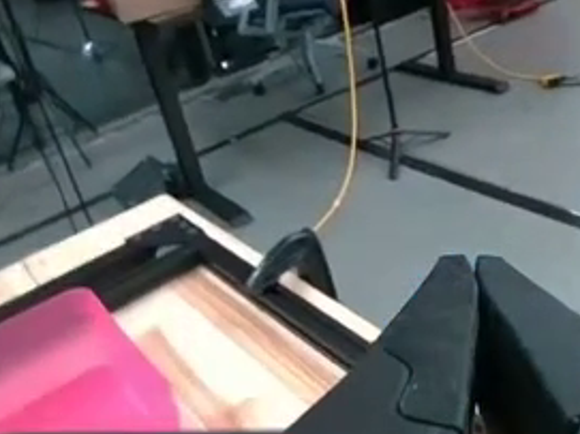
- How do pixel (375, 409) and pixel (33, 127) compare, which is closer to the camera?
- Pixel (375, 409)
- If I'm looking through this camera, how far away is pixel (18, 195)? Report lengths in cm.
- 320.9 cm
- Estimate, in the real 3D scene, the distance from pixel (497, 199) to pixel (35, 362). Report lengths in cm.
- 192.8 cm
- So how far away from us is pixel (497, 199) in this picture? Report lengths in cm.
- 228.0 cm
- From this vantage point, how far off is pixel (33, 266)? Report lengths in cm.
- 77.8 cm
